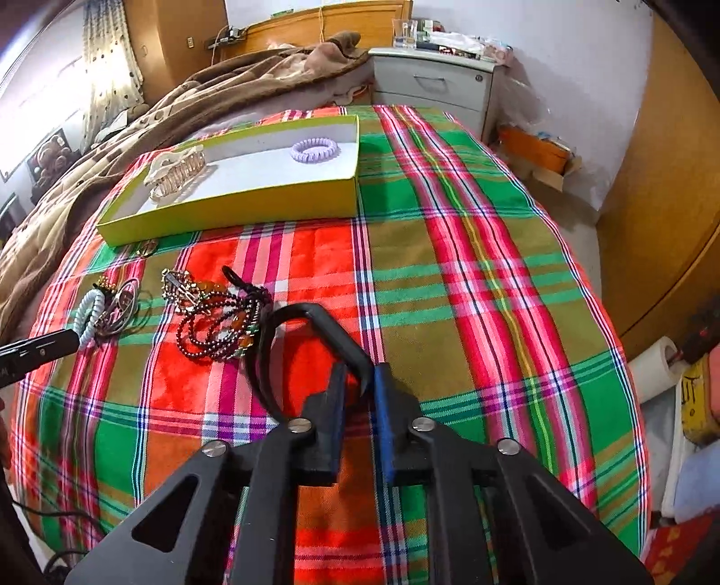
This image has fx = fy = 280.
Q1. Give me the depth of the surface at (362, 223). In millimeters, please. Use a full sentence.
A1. Along the camera's viewing axis, the surface at (362, 223) is 195 mm out.

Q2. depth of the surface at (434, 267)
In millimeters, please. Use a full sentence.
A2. Seen from the camera, the surface at (434, 267) lies at a depth of 170 mm.

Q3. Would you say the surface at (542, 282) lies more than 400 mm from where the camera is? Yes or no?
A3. No.

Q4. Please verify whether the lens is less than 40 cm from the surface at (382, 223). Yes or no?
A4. Yes.

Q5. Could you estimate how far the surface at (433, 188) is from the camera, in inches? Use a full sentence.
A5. Looking through the camera, the surface at (433, 188) is about 8.6 in away.

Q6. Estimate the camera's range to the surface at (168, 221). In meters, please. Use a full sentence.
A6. In this image, the depth of the surface at (168, 221) is roughly 0.193 m.

